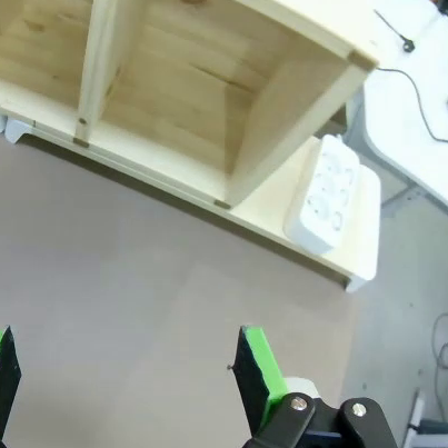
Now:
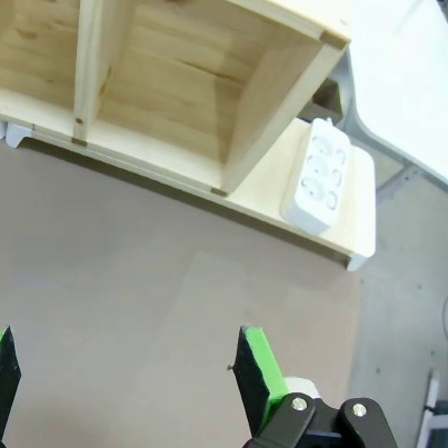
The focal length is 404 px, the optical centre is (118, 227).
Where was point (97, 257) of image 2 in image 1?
[92, 263]
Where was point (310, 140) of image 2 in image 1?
[319, 157]
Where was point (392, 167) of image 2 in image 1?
[395, 185]
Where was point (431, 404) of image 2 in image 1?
[415, 422]
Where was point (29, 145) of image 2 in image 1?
[29, 141]
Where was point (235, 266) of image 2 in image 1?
[233, 281]
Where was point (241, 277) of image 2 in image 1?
[239, 293]
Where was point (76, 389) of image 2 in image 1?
[62, 399]
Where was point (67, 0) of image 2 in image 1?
out of view
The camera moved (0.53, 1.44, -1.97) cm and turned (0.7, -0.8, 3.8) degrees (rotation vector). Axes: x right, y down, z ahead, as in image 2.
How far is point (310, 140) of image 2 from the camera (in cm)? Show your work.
Match in image 1: (319, 157)
Lens distortion: too large to triangulate
Depth ≈ 52.8 cm
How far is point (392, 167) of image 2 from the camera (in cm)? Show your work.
Match in image 1: (395, 185)
Lens distortion: too large to triangulate
Depth ≈ 181.2 cm
